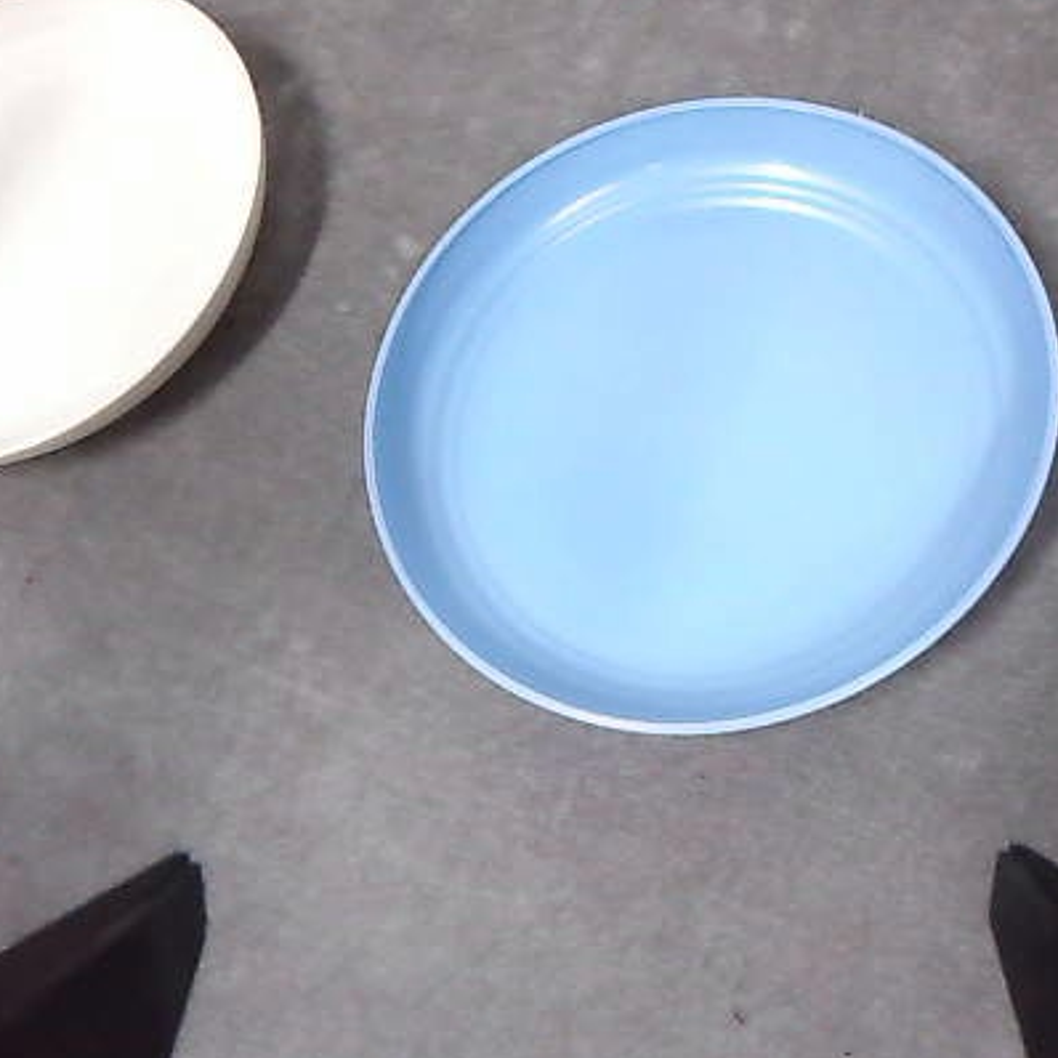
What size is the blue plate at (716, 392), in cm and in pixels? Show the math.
Actual size ≈ 19.8 cm
Opposite edges: (368, 416), (1056, 416)
Apparent size = 1056 - 368 = 688 px
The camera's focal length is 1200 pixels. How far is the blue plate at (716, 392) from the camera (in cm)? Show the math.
Depth = focal length · actual size / apparent size = 1200 · 19.8 / 688 = 34.5 cm
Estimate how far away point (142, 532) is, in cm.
40.4
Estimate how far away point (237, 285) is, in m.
0.43
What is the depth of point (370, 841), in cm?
35.2
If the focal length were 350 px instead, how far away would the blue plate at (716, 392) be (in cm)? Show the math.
Depth = focal length · actual size / apparent size = 350 · 19.8 / 688 = 10.1 cm
